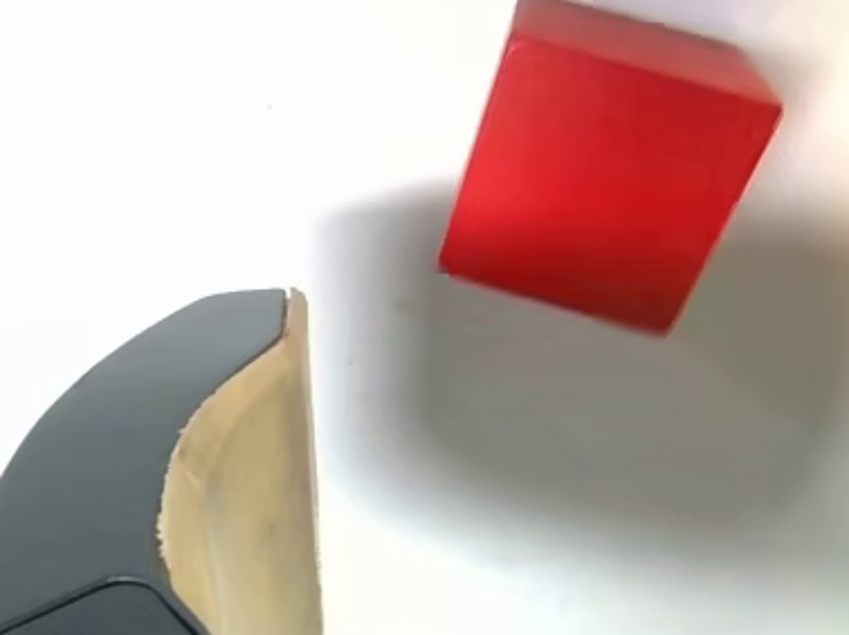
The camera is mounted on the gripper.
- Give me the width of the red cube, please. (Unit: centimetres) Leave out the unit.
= 4.0
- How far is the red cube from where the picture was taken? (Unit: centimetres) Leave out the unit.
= 13.1
